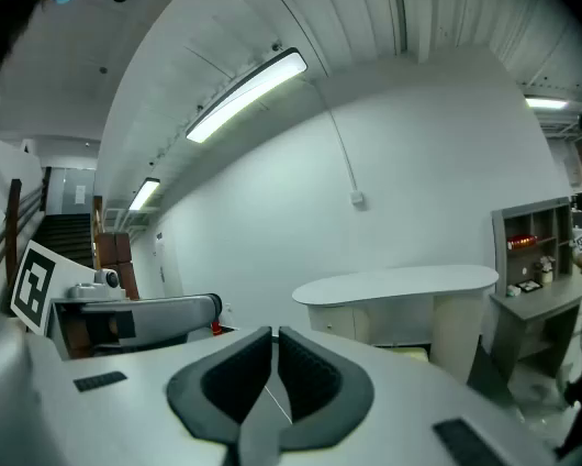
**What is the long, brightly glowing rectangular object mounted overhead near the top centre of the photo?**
A ceiling light fixture

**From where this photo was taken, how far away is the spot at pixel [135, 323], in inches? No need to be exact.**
3

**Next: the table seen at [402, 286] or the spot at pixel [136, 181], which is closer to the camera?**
table seen at [402, 286]

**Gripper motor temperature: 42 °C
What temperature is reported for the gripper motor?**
The gripper motor temperature is 42 °C.

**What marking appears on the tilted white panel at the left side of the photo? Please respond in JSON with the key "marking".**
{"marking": "a black and white square fiducial marker"}

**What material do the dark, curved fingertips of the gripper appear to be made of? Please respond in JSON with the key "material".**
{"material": "rubber"}

